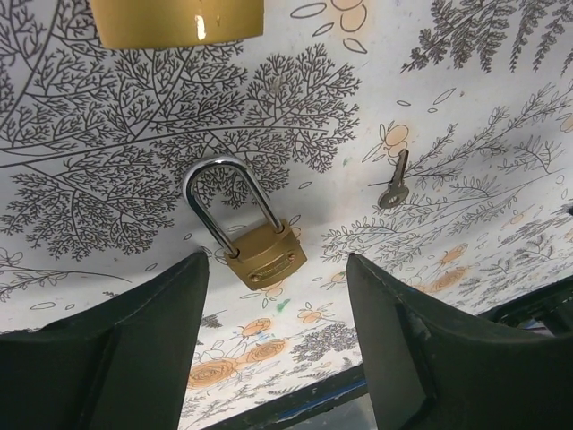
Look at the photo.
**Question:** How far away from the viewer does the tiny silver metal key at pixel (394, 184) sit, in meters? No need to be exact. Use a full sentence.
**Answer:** The camera sees the tiny silver metal key at pixel (394, 184) at a depth of 0.16 meters.

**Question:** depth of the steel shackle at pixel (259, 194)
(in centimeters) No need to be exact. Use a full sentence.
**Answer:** The steel shackle at pixel (259, 194) is at a depth of 13 centimeters.

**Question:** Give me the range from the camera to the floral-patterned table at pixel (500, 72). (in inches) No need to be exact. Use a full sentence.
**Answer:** From the lens, the floral-patterned table at pixel (500, 72) is about 5 inches away.

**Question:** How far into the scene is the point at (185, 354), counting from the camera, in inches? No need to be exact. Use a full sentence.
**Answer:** The estimated depth of the point at (185, 354) from the camera is 5 inches.

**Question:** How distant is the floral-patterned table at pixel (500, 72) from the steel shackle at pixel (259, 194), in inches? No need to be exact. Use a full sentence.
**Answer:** A straight line from the steel shackle at pixel (259, 194) to the floral-patterned table at pixel (500, 72) would be 4 inches long.

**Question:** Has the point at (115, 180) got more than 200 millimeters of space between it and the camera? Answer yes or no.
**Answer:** No

